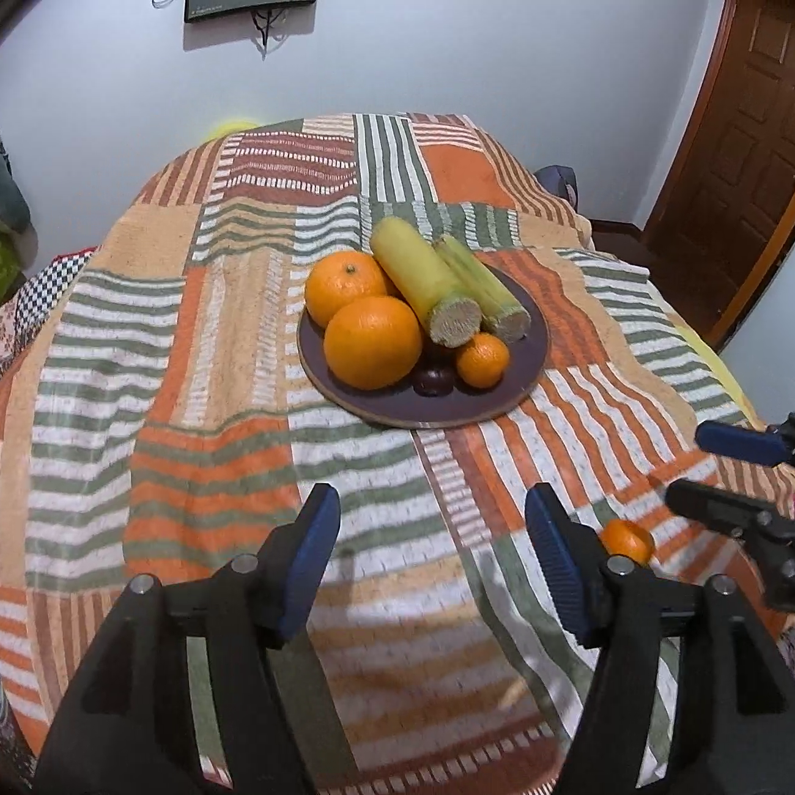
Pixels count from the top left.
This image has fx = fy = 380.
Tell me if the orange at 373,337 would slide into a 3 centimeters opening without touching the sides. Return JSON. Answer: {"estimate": false}
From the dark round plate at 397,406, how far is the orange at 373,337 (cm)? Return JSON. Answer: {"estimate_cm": 4.9}
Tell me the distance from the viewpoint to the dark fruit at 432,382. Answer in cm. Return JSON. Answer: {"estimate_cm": 24.8}
